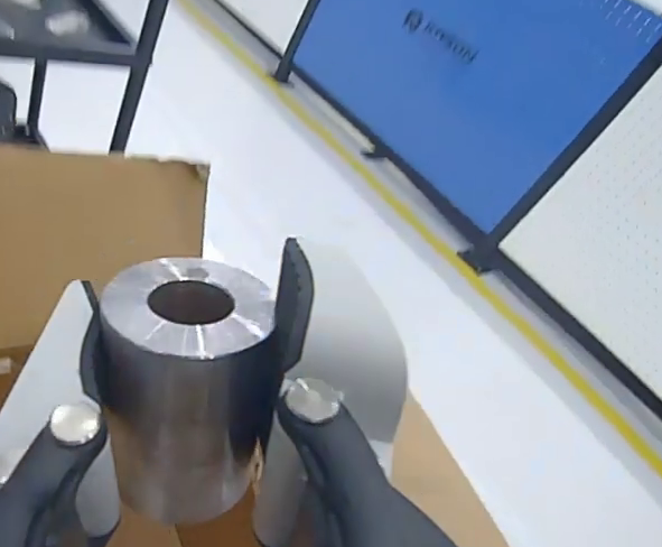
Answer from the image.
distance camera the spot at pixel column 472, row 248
245.4 centimetres
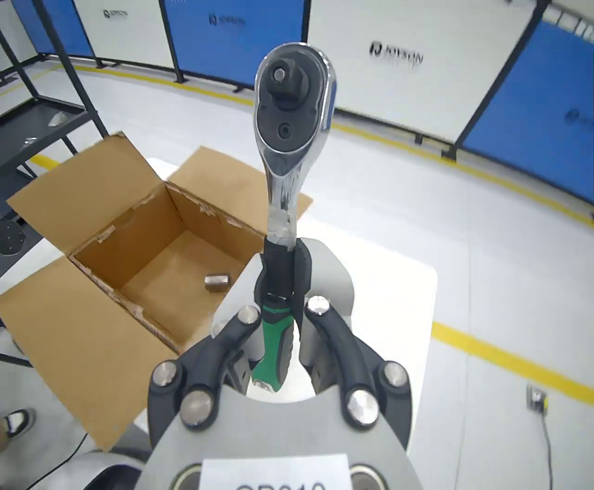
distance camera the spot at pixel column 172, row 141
181.9 centimetres
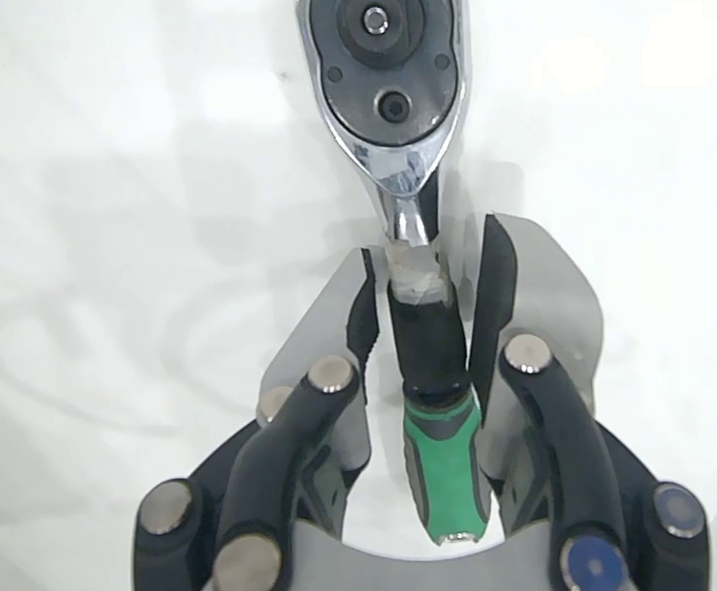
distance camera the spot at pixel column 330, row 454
7.8 centimetres
